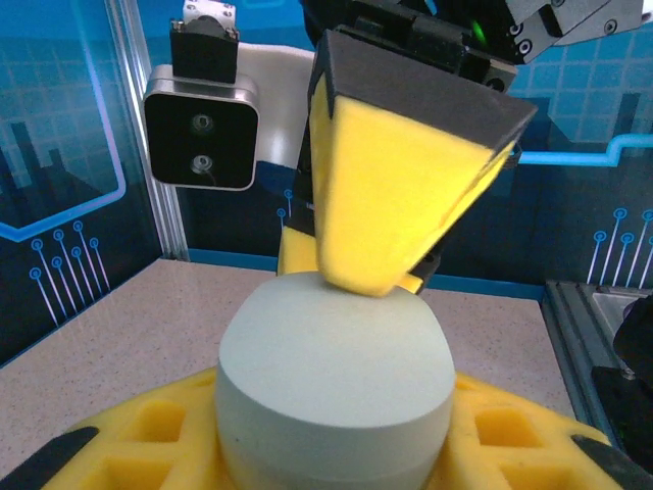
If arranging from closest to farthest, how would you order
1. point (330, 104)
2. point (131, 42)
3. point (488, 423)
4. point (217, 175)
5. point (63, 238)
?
point (488, 423), point (330, 104), point (217, 175), point (63, 238), point (131, 42)

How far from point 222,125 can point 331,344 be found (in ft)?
0.370

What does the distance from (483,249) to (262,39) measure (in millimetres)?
501

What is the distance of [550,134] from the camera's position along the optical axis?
57.3 centimetres

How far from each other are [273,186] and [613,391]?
0.583 meters

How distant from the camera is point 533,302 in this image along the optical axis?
607mm

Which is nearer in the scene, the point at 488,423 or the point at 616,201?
the point at 488,423

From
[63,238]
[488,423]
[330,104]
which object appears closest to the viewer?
[488,423]

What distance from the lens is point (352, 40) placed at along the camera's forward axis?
104 mm

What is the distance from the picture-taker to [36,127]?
570mm

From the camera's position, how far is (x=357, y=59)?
95 mm

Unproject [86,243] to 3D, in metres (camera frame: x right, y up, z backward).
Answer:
(-0.407, 0.002, -0.667)

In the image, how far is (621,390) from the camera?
0.424 m

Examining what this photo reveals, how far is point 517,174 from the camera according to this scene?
0.606 metres

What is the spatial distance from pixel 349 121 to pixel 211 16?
0.346 feet

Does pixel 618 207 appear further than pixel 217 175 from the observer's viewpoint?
Yes

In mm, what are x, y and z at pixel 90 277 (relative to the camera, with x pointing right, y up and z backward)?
(-407, -57, -679)

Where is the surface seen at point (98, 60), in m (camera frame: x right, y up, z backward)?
(-0.380, 0.306, -0.654)

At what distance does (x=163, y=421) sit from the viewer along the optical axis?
6.8 centimetres

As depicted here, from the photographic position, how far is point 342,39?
103 millimetres

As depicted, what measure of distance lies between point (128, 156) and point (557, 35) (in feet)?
2.407

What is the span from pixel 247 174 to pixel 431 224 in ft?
0.342

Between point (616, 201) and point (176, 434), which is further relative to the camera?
point (616, 201)
